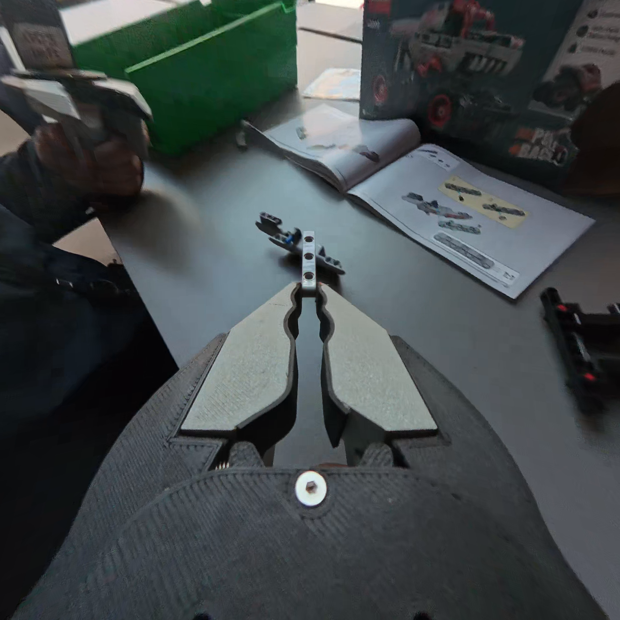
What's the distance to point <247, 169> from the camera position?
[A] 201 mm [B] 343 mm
[B] 343 mm
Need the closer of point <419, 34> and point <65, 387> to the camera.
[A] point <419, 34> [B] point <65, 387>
[B] point <65, 387>
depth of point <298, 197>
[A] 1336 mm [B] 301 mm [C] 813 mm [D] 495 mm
[B] 301 mm
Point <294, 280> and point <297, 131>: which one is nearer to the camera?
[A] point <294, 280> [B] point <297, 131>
[A] point <294, 280>
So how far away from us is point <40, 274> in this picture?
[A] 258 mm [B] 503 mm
[A] 258 mm
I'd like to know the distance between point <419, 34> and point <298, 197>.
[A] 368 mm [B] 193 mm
[B] 193 mm
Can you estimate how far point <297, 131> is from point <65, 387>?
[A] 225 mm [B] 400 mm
[B] 400 mm
